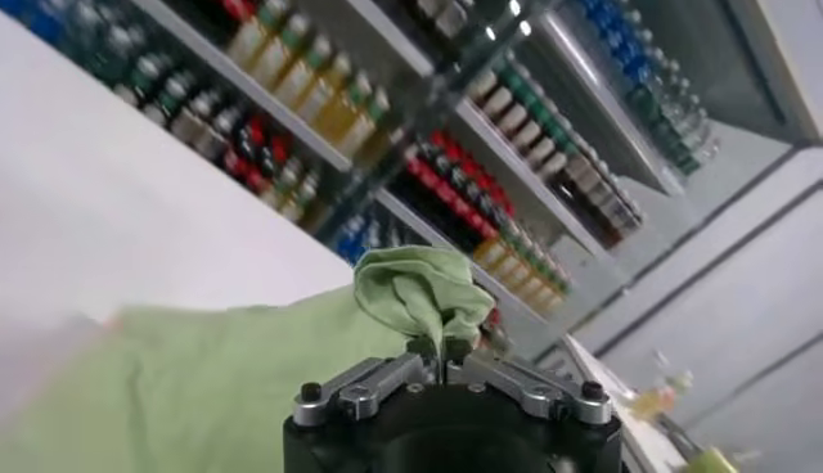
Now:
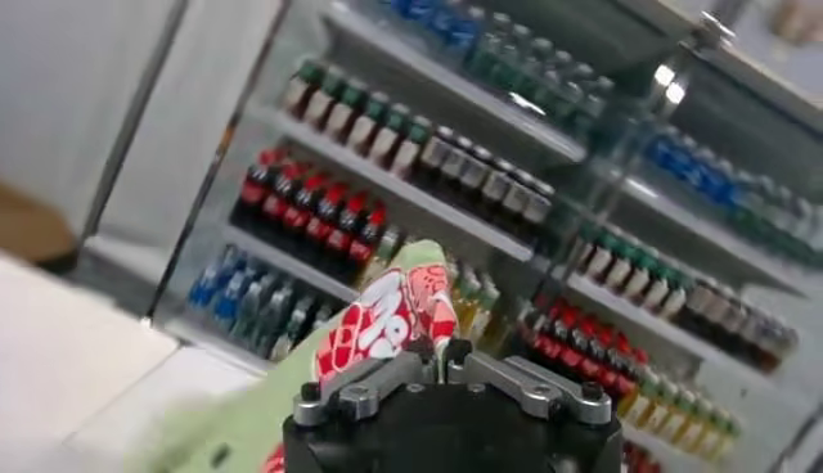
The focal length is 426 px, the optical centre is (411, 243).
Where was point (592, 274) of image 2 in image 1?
[488, 111]
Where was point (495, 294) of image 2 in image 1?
[385, 106]
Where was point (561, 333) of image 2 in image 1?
[441, 165]
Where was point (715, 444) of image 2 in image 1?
[548, 297]
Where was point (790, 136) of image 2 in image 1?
[712, 23]
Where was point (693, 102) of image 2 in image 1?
out of view
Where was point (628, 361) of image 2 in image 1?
[496, 209]
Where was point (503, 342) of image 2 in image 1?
[381, 157]
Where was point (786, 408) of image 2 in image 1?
[610, 276]
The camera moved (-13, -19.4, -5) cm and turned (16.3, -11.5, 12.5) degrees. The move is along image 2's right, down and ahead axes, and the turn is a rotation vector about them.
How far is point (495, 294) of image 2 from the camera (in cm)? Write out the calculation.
Same point in image 1: (385, 106)
Lens distortion: small
Corrected for the turn = (385, 106) rotated by (-16.3, 11.5, -12.5) degrees = (455, 230)
Disparity in y = 230 - 294 = -64 px
Pixels from centre = 230 - 243 = -13 px
Depth = (focal length · move down - pixels from centre · move ahead) / disparity = (426 · (-19.4) - (-13) · (-5)) / (-64) = (-8264.4 - 65) / (-64) = -8329.4 / (-64) = 130.1 cm
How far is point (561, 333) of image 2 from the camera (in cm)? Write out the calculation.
Same point in image 1: (441, 165)
Lens distortion: small
Corrected for the turn = (441, 165) rotated by (-16.3, 11.5, -12.5) degrees = (523, 272)
Disparity in y = 272 - 333 = -61 px
Pixels from centre = 272 - 243 = 29 px
Depth = (focal length · move down - pixels from centre · move ahead) / disparity = (426 · (-19.4) - 29 · (-5)) / (-61) = (-8264.4 - (-145)) / (-61) = -8119.4 / (-61) = 133.1 cm
